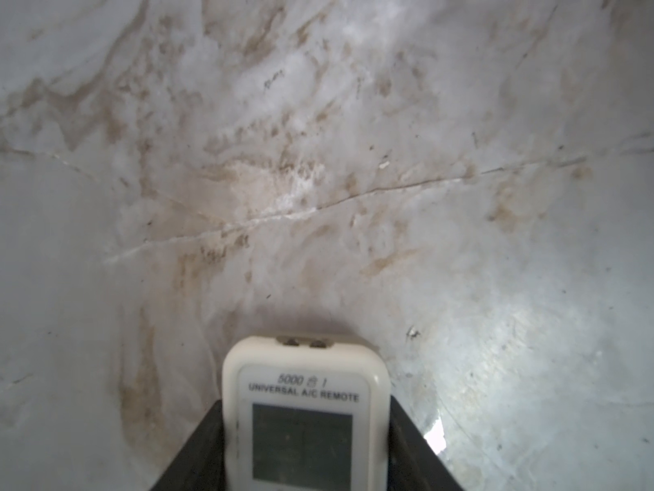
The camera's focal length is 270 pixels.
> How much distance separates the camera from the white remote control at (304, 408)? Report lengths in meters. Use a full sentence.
Seen from the camera, the white remote control at (304, 408) lies at a depth of 0.07 meters.
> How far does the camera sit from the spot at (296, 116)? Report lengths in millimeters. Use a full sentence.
The spot at (296, 116) appears at a camera distance of 95 millimeters.
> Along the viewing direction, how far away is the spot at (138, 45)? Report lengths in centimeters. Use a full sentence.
Seen from the camera, the spot at (138, 45) lies at a depth of 10 centimeters.
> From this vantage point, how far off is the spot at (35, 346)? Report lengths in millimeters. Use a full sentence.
Seen from the camera, the spot at (35, 346) lies at a depth of 107 millimeters.
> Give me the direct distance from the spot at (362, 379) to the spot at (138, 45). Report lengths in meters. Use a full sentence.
Going straight from the spot at (362, 379) to the spot at (138, 45) covers 0.13 meters.
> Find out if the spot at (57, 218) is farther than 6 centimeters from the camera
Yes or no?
Yes
